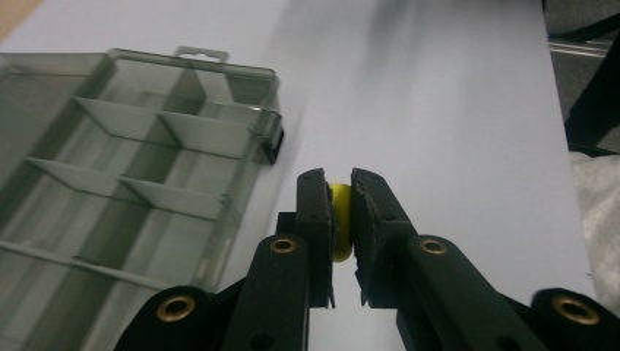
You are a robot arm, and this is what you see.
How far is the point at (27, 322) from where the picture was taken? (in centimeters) 17.9 cm
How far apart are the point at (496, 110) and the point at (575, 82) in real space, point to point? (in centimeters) 121.5 cm
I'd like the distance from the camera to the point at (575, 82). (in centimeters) 111.3 cm
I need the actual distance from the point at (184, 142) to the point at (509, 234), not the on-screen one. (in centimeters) 22.3 cm
